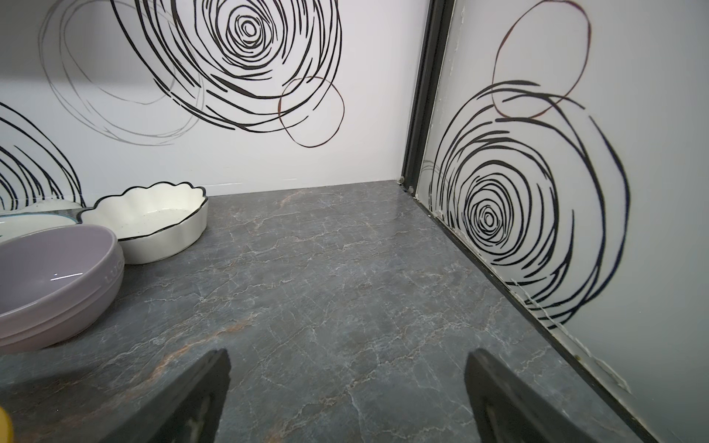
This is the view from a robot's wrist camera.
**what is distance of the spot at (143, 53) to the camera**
36.7 centimeters

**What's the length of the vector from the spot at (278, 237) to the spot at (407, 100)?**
35.6 centimeters

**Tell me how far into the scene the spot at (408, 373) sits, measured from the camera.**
20.9 centimeters

